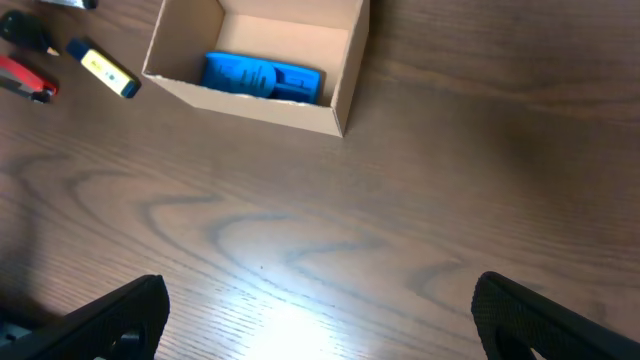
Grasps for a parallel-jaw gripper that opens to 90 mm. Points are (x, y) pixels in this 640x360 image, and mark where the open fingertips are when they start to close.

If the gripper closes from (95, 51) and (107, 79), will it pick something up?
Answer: No

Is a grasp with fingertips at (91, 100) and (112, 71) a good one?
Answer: No

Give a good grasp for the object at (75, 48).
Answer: [[95, 83], [117, 55]]

